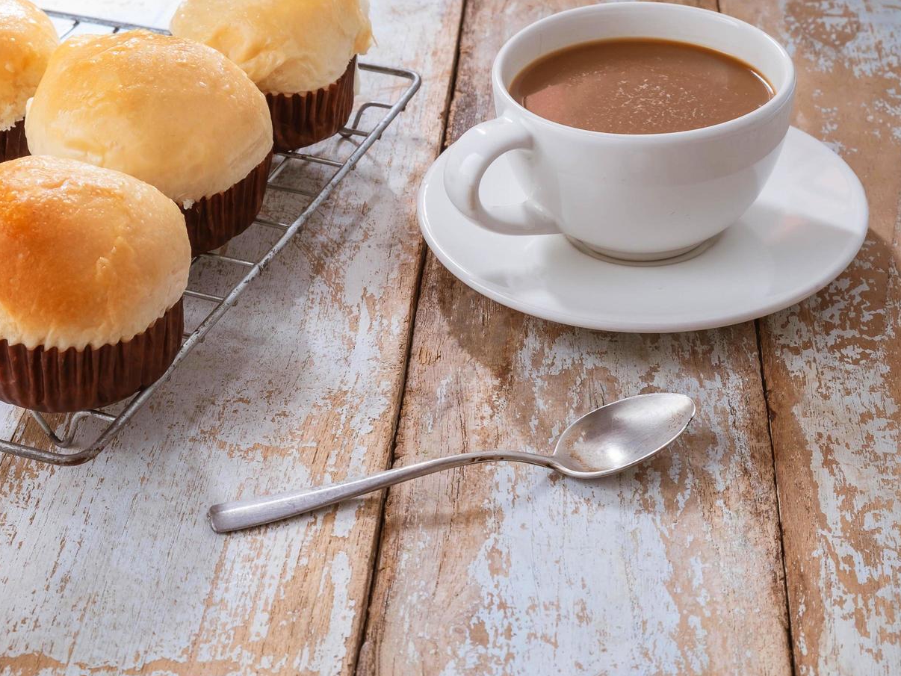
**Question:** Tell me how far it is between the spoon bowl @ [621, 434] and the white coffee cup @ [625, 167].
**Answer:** 0.081m

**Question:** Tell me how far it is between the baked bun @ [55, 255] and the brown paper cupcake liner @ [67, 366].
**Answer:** 0.031m

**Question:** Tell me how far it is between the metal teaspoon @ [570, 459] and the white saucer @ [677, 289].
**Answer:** 0.076m

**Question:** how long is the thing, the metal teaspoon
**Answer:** 0.140m

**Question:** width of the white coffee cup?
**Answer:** 0.109m

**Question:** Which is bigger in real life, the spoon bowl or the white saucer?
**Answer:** the white saucer

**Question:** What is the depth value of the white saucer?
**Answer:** 0.484m

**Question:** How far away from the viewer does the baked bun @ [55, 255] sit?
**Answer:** 0.421m

